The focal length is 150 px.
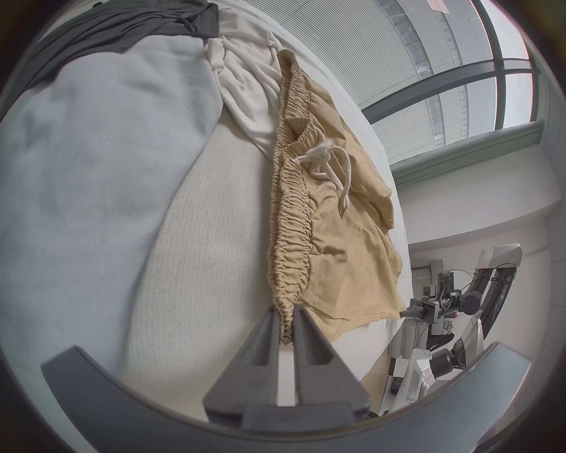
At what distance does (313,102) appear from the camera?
0.143 meters

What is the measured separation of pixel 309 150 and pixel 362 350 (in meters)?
0.304

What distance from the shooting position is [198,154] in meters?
0.092

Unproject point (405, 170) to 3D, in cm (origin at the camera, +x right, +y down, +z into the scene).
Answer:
(140.6, -64.1, 140.1)

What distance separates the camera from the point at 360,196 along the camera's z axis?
9.58 inches

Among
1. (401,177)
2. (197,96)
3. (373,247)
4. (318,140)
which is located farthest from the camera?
(401,177)

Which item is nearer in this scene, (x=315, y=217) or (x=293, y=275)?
(x=293, y=275)

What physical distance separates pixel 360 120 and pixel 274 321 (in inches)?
34.20

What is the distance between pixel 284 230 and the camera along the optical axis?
9.6cm

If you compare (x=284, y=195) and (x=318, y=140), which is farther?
(x=318, y=140)

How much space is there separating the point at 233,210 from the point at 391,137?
6.056 ft

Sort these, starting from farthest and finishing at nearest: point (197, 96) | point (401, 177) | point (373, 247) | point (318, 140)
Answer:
point (401, 177), point (373, 247), point (318, 140), point (197, 96)

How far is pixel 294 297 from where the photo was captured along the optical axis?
3.34 inches

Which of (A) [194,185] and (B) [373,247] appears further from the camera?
(B) [373,247]

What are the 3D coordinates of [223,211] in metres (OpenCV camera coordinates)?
(-0.041, -0.011, 0.100)

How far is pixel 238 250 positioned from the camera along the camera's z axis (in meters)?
0.102

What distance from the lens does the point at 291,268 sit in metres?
0.090

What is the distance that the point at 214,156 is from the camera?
0.103 m

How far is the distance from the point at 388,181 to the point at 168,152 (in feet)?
2.993

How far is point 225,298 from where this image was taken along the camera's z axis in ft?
0.288

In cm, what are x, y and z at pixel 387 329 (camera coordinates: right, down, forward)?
(26.5, 26.1, 29.4)

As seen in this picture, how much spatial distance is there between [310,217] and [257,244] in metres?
0.045

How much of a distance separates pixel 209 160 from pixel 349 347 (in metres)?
0.272
